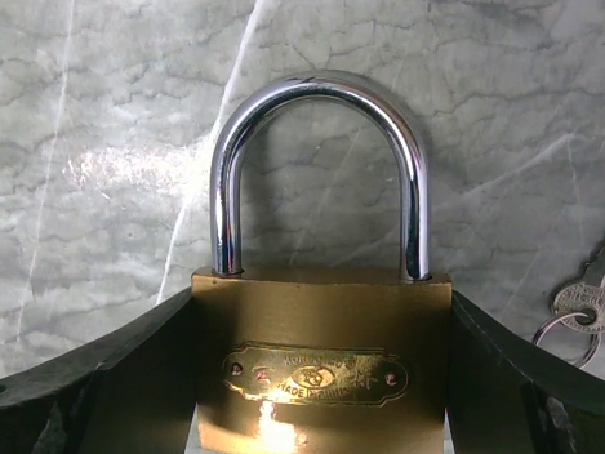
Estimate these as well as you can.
From the end effector fingertips to the brass padlock at pixel [323, 363] it is 0.031 meters.
Right now, the small key at pixel [595, 296] is 0.079 meters from the gripper tips.
